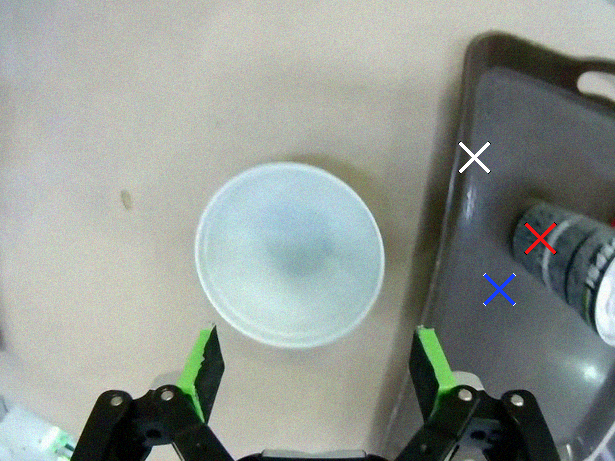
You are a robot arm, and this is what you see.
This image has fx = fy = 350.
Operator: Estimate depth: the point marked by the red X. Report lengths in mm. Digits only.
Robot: 182
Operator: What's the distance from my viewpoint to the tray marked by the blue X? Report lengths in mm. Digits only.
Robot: 240
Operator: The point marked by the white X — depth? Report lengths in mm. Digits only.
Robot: 218
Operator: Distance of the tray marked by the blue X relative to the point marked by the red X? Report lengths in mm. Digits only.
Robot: 70
